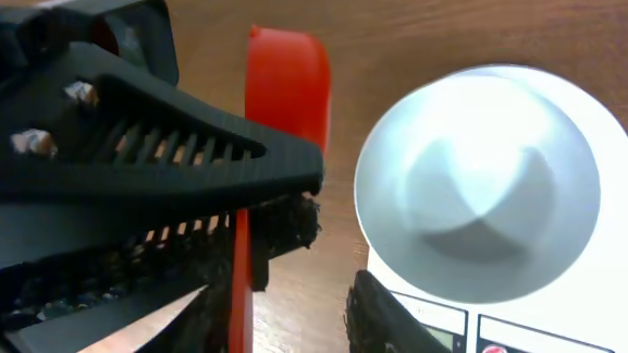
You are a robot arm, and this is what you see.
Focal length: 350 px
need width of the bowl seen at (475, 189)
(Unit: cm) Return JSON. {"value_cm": 12}
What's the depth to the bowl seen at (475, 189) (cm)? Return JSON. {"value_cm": 22}
